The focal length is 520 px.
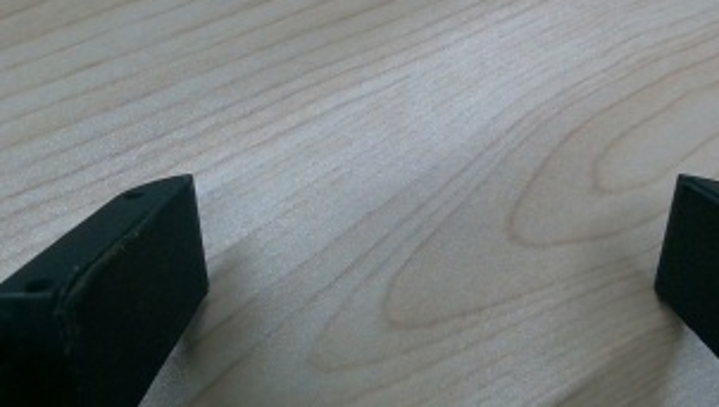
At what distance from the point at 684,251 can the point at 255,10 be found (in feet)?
0.35

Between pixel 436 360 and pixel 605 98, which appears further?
pixel 605 98

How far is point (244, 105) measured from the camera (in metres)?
0.12

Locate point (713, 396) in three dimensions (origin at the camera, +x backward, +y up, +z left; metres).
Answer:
(-0.088, -0.034, -0.063)

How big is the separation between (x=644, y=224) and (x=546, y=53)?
4.7cm

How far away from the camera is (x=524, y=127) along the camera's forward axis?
0.11 meters

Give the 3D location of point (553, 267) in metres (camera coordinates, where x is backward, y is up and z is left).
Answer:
(-0.099, -0.013, -0.038)

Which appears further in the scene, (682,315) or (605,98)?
(605,98)

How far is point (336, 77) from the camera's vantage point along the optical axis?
0.390 ft

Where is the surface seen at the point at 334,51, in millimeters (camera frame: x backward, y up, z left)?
(-122, 36, 6)

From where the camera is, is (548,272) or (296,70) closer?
(548,272)

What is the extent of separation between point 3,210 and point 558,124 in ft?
0.38

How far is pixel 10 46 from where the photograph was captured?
0.407 ft

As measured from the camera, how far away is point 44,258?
65 mm

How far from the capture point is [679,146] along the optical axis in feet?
0.36

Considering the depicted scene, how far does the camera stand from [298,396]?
0.09m

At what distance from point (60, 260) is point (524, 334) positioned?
74 millimetres

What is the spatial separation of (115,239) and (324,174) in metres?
0.05

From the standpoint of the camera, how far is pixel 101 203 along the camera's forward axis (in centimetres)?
10.4

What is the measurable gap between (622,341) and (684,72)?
0.228 feet

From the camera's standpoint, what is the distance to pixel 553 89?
0.384ft
